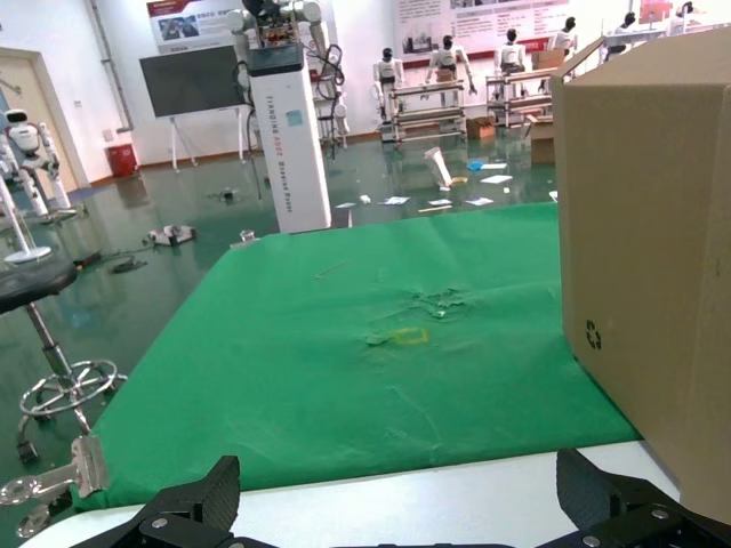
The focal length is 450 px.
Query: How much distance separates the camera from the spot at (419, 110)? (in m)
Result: 5.02 m
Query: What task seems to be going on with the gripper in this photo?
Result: No clear task is under way; the open gripper is facing a cloth-covered table and holding nothing.
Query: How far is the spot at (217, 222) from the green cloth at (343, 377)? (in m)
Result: 3.09 m
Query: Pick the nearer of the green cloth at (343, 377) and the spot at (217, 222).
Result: the green cloth at (343, 377)
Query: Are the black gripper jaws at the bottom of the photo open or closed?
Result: Wide open
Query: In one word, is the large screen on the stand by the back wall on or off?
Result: Off
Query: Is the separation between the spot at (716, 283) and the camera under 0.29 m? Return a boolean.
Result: true
